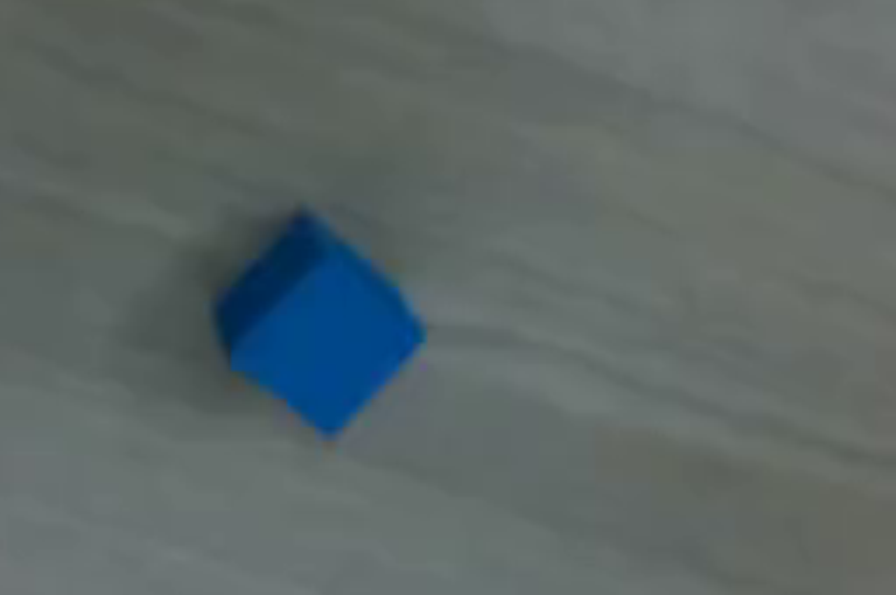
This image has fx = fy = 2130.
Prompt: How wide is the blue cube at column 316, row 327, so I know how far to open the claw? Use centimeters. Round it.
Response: About 3 cm.

